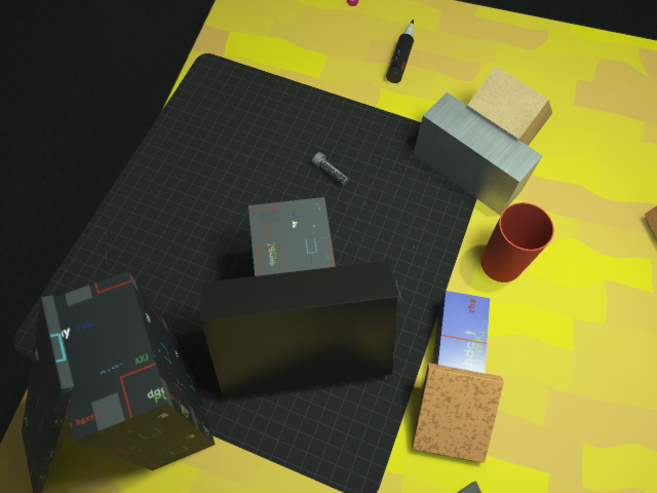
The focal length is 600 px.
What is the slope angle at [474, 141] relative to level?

0°

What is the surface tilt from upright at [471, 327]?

90°

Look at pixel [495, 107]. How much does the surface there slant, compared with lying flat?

37°

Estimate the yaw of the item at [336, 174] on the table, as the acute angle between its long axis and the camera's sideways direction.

44°

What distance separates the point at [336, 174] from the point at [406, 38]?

20.4 cm

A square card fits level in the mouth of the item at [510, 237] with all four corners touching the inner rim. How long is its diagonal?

4.6 cm

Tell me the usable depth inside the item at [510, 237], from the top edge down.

7.3 cm

